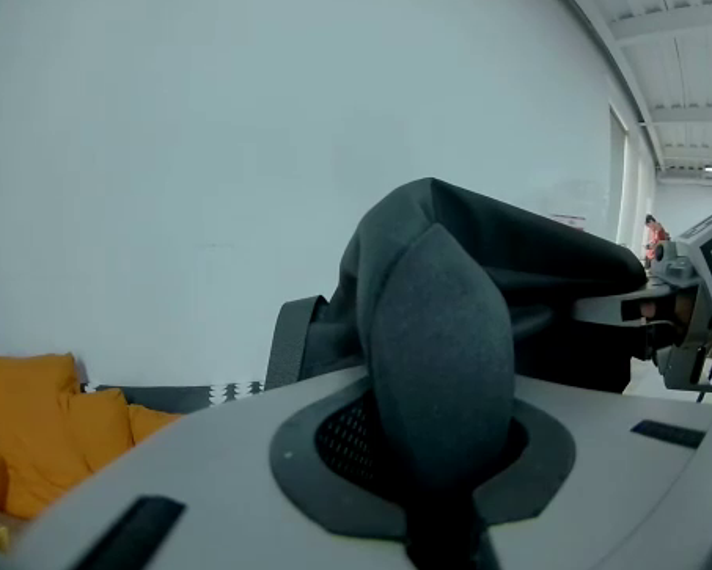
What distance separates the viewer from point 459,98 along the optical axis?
559mm

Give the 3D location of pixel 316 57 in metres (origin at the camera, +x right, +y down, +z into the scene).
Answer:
(-0.127, -0.542, 0.427)

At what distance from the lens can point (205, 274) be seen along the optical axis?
51.9 centimetres

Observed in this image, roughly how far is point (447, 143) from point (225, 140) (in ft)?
1.98

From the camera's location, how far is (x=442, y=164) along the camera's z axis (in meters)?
0.62

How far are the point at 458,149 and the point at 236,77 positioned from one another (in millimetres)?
644

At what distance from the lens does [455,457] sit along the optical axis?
0.231 feet

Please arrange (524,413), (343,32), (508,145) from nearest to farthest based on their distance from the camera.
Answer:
(524,413), (343,32), (508,145)

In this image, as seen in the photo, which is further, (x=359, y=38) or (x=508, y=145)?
(x=508, y=145)

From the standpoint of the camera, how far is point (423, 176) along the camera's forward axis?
2.009 ft

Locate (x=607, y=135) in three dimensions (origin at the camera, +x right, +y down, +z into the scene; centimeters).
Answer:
(184.9, -107.2, 91.7)

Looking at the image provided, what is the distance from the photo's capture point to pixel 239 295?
56.0cm

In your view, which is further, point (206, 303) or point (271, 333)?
point (271, 333)

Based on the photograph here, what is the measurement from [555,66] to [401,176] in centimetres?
117.6

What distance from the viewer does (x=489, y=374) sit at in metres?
0.07

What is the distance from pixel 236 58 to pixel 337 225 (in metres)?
0.47

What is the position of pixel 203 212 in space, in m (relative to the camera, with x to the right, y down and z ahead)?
(-0.339, -0.144, 0.478)

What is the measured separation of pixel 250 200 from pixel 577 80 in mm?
1822

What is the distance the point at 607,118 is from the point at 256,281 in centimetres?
244.1

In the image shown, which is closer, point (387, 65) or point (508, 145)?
point (387, 65)

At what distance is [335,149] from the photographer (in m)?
0.52

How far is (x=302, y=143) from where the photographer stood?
0.50m

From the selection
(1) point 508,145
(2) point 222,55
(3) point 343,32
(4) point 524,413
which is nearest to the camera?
(4) point 524,413
